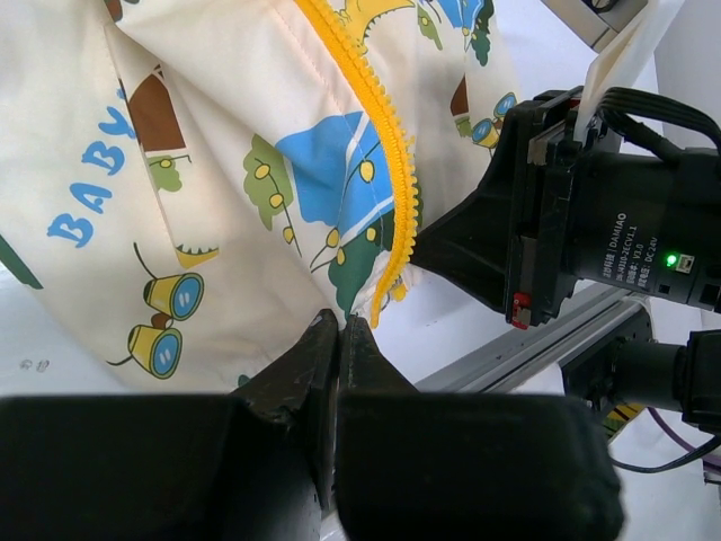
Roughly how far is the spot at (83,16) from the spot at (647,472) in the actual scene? 62.4 cm.
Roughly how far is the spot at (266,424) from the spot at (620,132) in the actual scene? 19.1 cm.
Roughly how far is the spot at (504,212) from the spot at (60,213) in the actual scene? 19.0 cm.
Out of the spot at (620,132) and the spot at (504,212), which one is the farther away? The spot at (504,212).
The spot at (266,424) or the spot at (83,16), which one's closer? The spot at (266,424).
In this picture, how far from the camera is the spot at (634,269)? 17.7 cm.
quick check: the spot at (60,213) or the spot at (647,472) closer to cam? The spot at (60,213).
